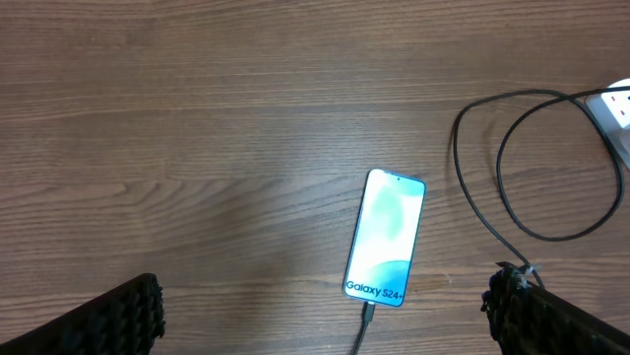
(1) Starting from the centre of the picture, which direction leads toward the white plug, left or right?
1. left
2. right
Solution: 2. right
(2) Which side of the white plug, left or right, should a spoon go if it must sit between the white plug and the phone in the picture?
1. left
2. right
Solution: 1. left
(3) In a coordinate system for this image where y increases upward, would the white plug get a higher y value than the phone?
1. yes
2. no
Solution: 1. yes
